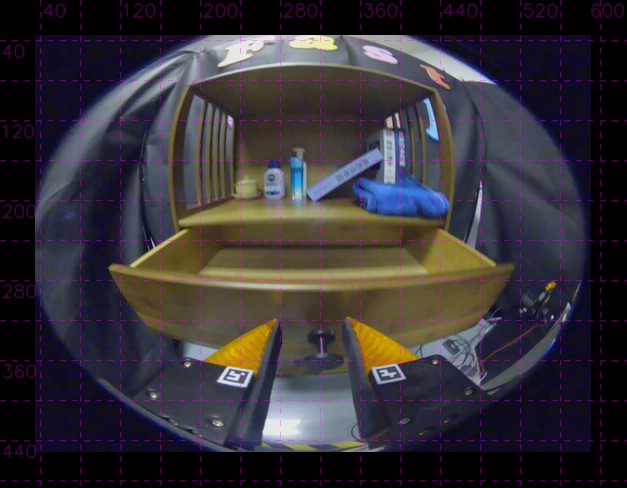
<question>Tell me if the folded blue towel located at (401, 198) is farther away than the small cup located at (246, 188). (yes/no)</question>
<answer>no</answer>
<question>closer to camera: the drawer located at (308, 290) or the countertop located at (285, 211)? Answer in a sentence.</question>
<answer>Measured from the camera, the closer of the drawer located at (308, 290) and the countertop located at (285, 211) is the drawer.</answer>
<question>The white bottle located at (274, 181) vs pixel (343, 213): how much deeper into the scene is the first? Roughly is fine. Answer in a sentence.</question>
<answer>The range offset of the white bottle located at (274, 181) beyond pixel (343, 213) is 19 centimeters.</answer>
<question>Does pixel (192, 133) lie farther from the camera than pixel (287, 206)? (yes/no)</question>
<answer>yes</answer>
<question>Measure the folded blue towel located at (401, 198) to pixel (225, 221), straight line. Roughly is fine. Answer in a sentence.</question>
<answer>The real-world distance between the folded blue towel located at (401, 198) and pixel (225, 221) is approximately 31 centimeters.</answer>
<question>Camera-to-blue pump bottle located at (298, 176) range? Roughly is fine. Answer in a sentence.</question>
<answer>The blue pump bottle located at (298, 176) appears at a camera distance of 54 centimeters.</answer>
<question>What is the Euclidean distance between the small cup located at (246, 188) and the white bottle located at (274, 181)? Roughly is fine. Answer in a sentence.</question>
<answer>The direct distance between the small cup located at (246, 188) and the white bottle located at (274, 181) works out to 9 centimeters.</answer>
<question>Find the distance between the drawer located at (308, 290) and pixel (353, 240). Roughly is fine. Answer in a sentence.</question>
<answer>The actual distance between the drawer located at (308, 290) and pixel (353, 240) is close to 35 centimeters.</answer>
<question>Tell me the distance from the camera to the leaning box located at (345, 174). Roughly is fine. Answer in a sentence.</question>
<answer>The estimated depth of the leaning box located at (345, 174) from the camera is 46 centimeters.</answer>
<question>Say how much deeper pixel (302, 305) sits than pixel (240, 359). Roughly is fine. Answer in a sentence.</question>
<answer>With pixel (240, 359) set to zero depth, pixel (302, 305) sits at 6 centimeters.</answer>
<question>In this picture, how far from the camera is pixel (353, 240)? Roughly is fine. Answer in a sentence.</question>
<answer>As far as I can tell, pixel (353, 240) is 46 centimeters from the camera.</answer>
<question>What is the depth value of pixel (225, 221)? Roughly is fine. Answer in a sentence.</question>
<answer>In this image, the depth of pixel (225, 221) is roughly 30 centimeters.</answer>
